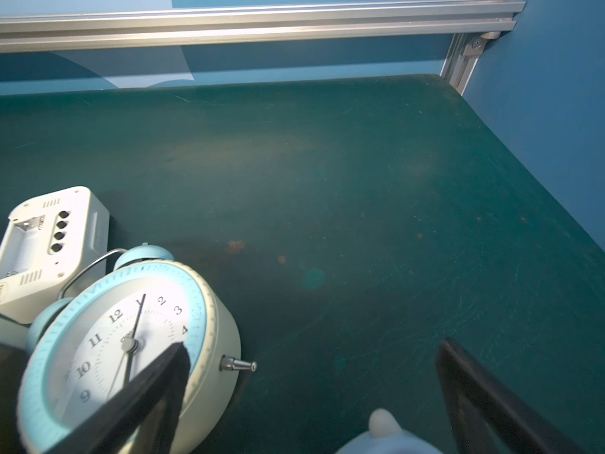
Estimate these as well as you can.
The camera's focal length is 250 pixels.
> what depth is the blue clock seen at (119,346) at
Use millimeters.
Depth: 125 millimeters.
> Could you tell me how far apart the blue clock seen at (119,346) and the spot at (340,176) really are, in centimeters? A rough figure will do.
Roughly 23 centimeters in a straight line.
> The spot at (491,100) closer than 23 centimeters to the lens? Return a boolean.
False
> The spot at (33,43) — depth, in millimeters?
Roughly 315 millimeters.
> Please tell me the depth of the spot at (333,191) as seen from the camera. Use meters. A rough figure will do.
Depth: 0.27 meters.
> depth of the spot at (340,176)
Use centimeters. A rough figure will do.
Its depth is about 28 centimeters.
